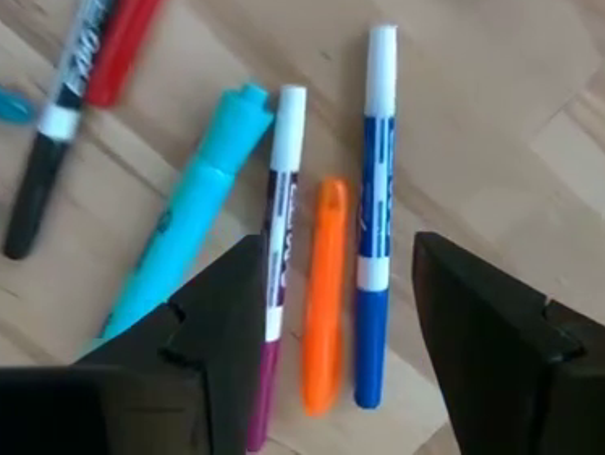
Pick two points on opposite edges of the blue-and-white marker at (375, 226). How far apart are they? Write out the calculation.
Actual size ≈ 13.7 cm
Edge pixels: (368, 407), (383, 25)
Size in the image = √((383 - 368)² + (407 - 25)²) = 382 px
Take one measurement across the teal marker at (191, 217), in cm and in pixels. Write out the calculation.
Actual size ≈ 1.5 cm
Edge pixels: (169, 206), (209, 227)
Size in the image = √((209 - 169)² + (227 - 206)²) = 45 px
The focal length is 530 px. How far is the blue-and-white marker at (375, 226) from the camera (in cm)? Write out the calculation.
Depth = focal length · actual size / size in the image = 530 · 13.7 / 382 = 19.0 cm
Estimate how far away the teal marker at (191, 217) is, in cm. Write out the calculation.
Depth = focal length · actual size / size in the image = 530 · 1.5 / 45 = 17.7 cm
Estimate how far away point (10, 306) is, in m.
0.198
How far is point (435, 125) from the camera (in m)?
0.184
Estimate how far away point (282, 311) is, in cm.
19.3
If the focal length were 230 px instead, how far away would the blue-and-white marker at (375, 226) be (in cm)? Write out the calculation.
Depth = focal length · actual size / size in the image = 230 · 13.7 / 382 = 8.2 cm
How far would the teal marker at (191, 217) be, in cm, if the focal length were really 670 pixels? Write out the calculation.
Depth = focal length · actual size / size in the image = 670 · 1.5 / 45 = 22.3 cm
